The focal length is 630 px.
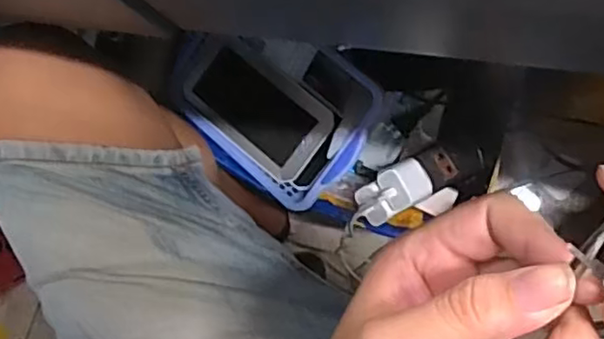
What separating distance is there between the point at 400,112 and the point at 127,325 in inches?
15.37

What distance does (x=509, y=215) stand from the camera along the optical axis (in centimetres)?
23.4

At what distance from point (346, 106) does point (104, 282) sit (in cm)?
34.3

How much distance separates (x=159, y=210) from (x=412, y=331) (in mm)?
245

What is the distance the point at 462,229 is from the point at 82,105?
29.2 centimetres

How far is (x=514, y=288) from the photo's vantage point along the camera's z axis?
20.8cm

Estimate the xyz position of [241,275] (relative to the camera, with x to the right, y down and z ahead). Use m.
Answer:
(-0.041, 0.071, 0.421)

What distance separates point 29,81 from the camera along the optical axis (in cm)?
42.3

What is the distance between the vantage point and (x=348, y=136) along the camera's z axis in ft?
2.04

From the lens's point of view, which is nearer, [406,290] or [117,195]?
[406,290]

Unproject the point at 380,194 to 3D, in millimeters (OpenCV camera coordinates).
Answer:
(79, 25, 631)

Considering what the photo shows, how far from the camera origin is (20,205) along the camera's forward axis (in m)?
0.42

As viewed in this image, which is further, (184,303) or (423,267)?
(184,303)

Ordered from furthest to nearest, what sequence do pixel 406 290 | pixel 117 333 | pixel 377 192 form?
pixel 377 192, pixel 117 333, pixel 406 290

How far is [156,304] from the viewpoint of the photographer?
1.300 ft

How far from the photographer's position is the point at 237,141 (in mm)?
686

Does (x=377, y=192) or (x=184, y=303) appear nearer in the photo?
(x=184, y=303)

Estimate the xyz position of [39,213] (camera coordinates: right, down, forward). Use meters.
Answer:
(-0.172, 0.029, 0.412)

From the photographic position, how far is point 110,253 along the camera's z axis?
1.308 ft

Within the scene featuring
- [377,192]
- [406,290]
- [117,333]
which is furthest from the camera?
[377,192]

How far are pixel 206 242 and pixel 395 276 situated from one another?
20.2 cm

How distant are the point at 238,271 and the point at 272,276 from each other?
0.98 inches

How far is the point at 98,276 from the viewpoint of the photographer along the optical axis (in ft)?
1.31
